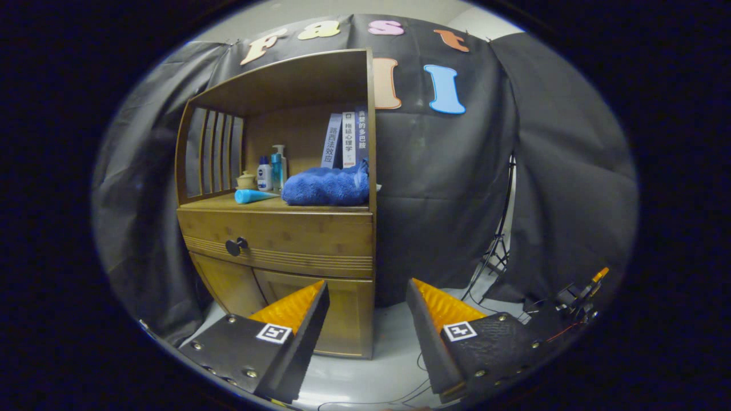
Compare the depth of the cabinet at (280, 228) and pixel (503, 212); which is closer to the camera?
the cabinet at (280, 228)
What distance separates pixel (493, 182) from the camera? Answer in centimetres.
69.8 centimetres
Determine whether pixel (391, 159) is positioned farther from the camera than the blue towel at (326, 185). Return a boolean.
true
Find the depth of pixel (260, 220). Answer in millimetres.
309 millimetres
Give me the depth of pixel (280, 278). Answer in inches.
13.6 inches
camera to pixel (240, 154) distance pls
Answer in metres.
0.598 metres
